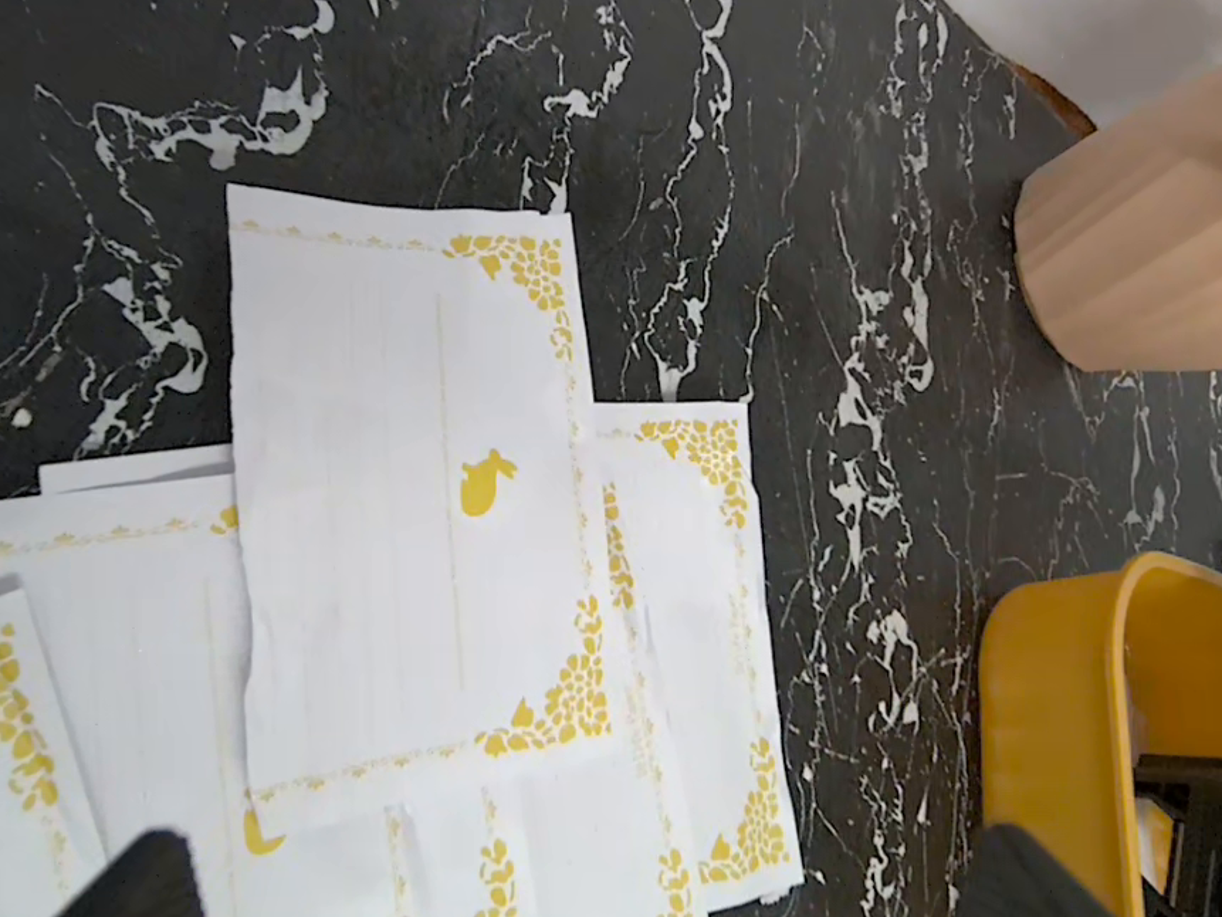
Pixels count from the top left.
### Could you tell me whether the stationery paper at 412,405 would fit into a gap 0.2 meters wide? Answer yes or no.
yes

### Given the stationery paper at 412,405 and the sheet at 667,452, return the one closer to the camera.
the stationery paper

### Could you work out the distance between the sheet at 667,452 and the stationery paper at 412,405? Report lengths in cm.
~9.5 centimeters

